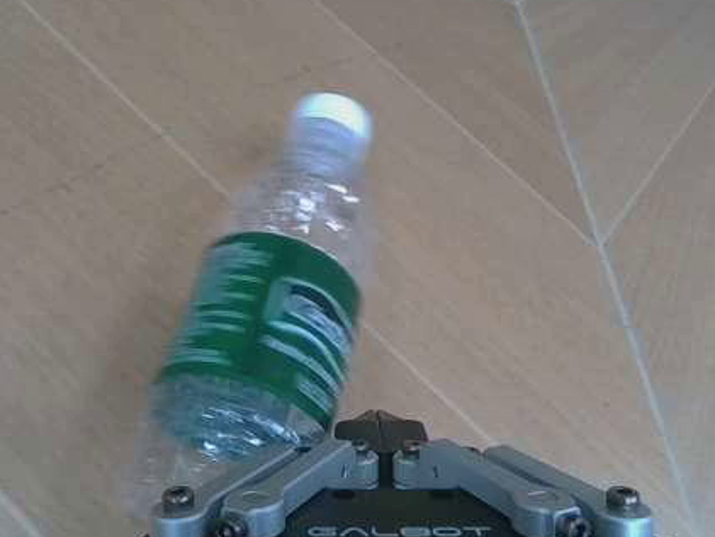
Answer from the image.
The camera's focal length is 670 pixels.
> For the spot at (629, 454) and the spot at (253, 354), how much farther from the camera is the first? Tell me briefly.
My estimate is 0.121 m.
